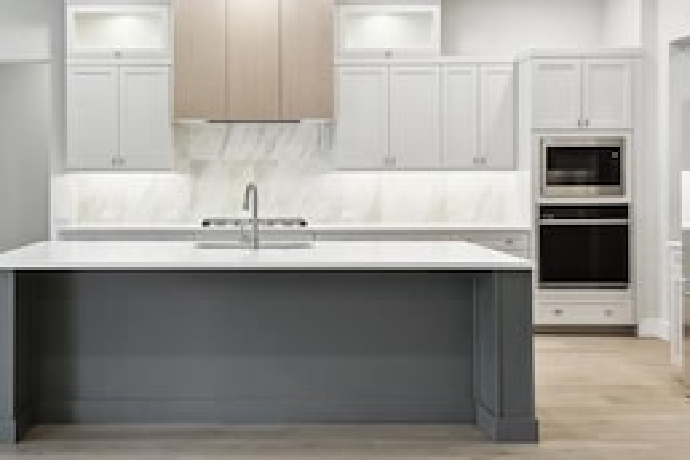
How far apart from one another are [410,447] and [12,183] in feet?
20.1

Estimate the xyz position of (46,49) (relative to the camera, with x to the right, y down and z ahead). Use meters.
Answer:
(-2.62, -1.58, 7.30)

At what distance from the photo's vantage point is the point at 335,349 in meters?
4.45

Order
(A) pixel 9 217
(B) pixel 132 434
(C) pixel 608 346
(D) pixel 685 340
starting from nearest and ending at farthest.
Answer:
(B) pixel 132 434, (D) pixel 685 340, (C) pixel 608 346, (A) pixel 9 217

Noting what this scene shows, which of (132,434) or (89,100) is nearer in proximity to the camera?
(132,434)

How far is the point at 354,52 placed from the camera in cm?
721

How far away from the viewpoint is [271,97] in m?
7.00

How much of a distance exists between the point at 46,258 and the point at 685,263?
3490 mm

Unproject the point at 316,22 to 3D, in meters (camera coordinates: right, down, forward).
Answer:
(-0.24, -1.69, 6.98)

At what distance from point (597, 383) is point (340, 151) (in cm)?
282

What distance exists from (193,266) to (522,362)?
5.32ft

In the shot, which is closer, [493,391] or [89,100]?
[493,391]

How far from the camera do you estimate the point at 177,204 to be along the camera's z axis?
7.42m

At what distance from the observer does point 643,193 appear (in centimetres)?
720

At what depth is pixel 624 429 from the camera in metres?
4.52

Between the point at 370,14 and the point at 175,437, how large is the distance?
449 centimetres

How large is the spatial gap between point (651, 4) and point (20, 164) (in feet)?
20.2

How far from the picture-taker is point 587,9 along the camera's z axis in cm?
786

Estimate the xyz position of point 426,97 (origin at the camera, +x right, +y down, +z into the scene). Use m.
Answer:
(0.66, -1.12, 7.32)

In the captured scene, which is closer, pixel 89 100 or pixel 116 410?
pixel 116 410

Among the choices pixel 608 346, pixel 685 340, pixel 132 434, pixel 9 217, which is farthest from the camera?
pixel 9 217

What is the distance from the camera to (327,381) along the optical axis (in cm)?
446

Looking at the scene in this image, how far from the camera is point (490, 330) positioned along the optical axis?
428 centimetres
